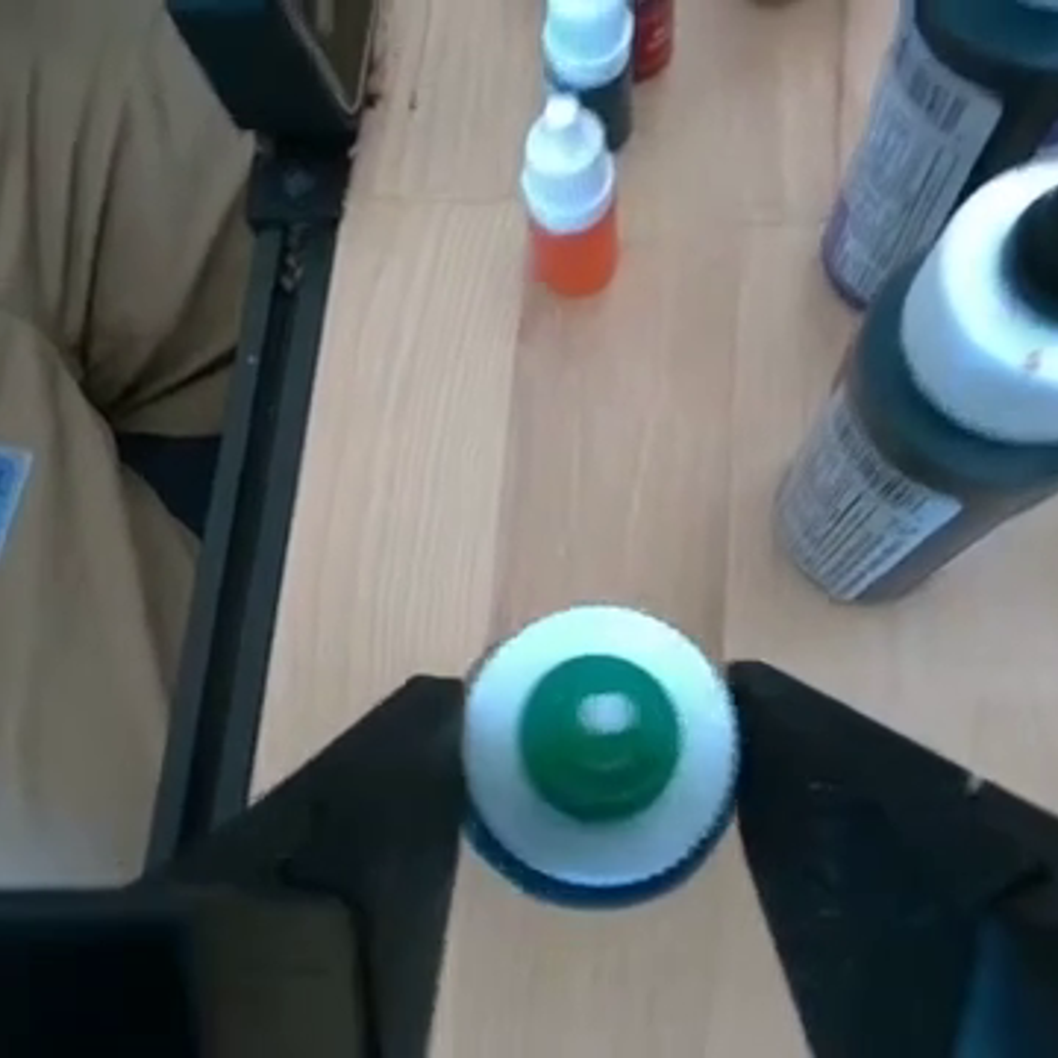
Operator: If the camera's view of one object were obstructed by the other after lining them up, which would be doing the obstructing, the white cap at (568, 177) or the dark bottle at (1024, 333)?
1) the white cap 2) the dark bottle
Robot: 2) the dark bottle
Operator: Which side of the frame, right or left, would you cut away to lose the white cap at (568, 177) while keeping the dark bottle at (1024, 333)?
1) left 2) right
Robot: 1) left
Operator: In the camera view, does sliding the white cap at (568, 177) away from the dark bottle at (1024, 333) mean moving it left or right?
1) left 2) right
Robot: 1) left
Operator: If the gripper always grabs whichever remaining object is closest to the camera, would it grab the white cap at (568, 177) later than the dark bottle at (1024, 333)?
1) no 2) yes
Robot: 2) yes
